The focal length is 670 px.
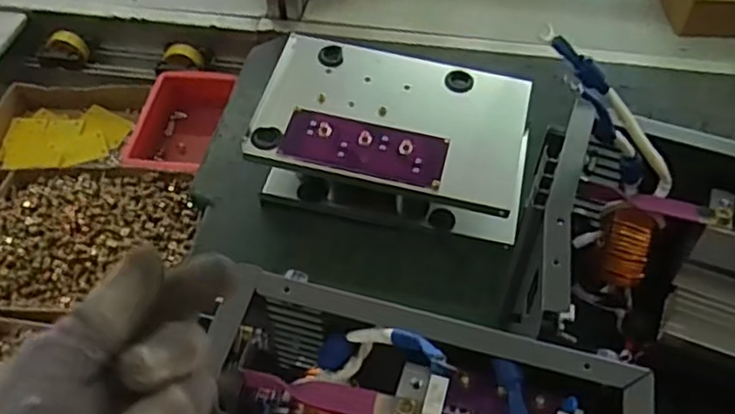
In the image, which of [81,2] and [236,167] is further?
[81,2]

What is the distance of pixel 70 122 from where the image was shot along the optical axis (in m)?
0.777

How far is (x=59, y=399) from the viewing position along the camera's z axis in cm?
24.5

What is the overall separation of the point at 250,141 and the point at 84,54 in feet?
1.210

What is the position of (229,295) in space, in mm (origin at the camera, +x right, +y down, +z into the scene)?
(-76, 49, 371)

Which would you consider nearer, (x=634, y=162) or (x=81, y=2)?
(x=634, y=162)

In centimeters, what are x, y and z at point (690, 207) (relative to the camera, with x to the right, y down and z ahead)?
(21.3, 0.0, 44.4)

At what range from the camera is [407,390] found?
37.3 cm

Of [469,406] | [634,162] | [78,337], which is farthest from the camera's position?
[634,162]

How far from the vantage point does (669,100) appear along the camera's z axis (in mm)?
681

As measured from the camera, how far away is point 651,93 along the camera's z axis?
2.255 ft

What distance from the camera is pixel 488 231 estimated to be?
558 mm

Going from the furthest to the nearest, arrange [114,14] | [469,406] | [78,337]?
[114,14]
[469,406]
[78,337]

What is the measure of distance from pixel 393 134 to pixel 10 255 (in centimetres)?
36.7

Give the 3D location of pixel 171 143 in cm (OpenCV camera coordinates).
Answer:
(-22.2, -7.2, 76.4)

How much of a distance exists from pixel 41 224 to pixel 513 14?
0.556m

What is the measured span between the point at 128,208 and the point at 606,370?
0.471 m

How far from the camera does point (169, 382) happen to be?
268 mm

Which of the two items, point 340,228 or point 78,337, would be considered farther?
point 340,228

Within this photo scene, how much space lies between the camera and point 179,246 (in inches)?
24.31

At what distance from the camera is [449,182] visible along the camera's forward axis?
54.9 cm

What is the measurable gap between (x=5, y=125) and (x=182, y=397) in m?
0.622

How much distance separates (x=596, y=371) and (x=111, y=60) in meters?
0.689
